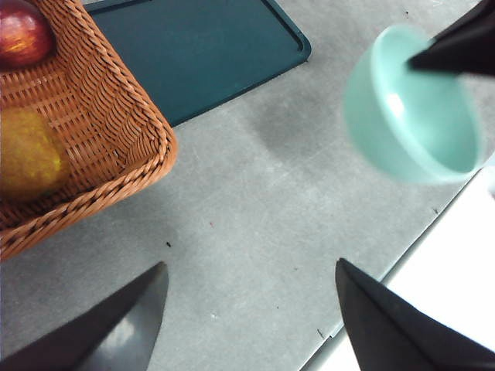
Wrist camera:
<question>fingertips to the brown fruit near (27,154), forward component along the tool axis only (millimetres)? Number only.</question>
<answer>130</answer>
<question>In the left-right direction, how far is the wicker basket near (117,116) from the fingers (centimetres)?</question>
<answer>left 11.7</answer>
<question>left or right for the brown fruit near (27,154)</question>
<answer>left</answer>
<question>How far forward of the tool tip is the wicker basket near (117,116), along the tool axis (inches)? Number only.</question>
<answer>7.7</answer>
